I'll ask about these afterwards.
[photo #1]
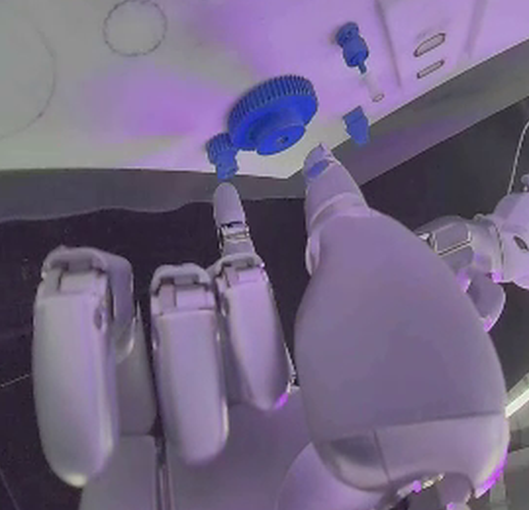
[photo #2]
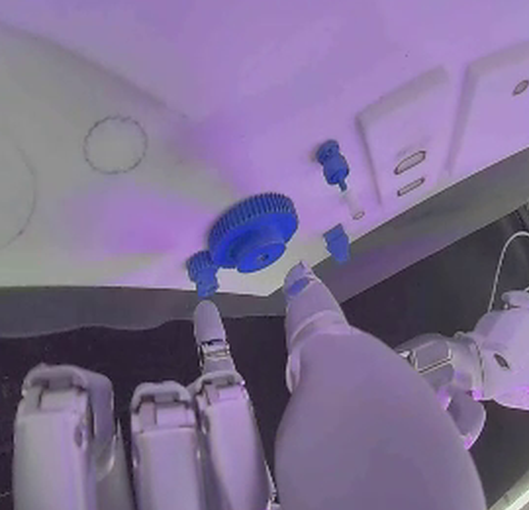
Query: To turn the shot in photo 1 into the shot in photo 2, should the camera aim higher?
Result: yes
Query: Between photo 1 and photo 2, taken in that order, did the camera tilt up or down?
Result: up
